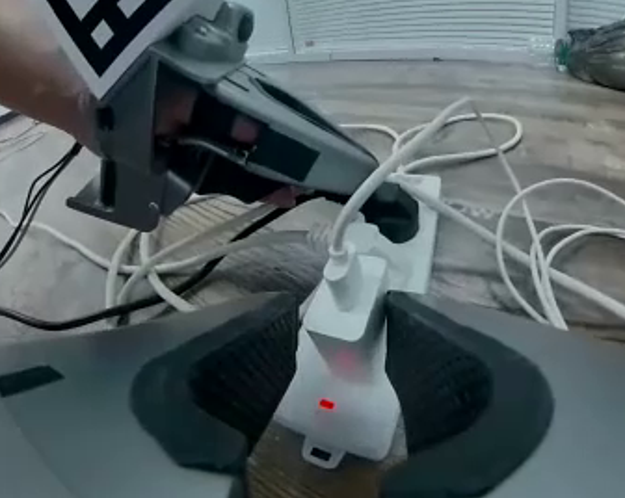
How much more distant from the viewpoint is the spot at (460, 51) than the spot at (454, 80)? About 18.4 cm
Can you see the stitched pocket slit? No
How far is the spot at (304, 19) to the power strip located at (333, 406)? About 135.6 cm
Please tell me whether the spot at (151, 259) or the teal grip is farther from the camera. No teal grip visible
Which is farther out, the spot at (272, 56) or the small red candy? Not in this picture
